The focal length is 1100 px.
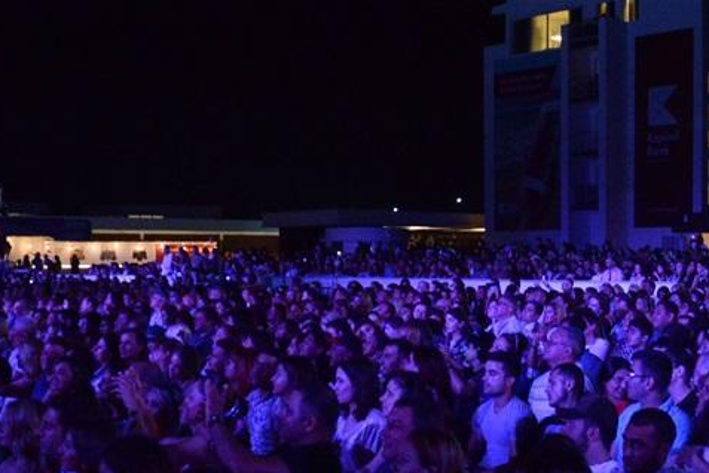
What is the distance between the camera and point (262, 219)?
69500mm

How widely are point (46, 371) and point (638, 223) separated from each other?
3859cm

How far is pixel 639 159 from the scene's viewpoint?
4548 centimetres

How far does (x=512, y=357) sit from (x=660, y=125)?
38159 millimetres

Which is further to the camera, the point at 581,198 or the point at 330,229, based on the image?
the point at 330,229

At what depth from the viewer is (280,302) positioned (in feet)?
53.8

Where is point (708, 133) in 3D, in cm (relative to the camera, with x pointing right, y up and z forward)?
(1419, 423, 4346)

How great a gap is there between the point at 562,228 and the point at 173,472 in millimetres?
43724

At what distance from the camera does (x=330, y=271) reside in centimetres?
2890

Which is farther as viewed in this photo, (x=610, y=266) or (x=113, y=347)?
(x=610, y=266)

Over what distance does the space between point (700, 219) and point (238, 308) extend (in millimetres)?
25119

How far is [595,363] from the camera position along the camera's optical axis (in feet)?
29.2

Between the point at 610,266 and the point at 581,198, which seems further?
the point at 581,198

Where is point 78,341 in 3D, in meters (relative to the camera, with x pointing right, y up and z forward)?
(-2.70, -1.05, 11.36)

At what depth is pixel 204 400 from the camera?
828cm

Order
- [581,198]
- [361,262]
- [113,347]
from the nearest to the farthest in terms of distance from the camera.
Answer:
[113,347] < [361,262] < [581,198]

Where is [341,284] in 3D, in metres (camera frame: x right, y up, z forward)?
(-0.26, -0.98, 22.57)

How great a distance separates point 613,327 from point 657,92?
35.3 metres

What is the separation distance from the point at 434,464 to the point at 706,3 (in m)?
42.7

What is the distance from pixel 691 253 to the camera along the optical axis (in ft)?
92.8

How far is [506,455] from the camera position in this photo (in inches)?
272

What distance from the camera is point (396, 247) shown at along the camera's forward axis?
127ft

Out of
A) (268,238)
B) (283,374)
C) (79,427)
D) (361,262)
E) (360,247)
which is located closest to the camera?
(79,427)
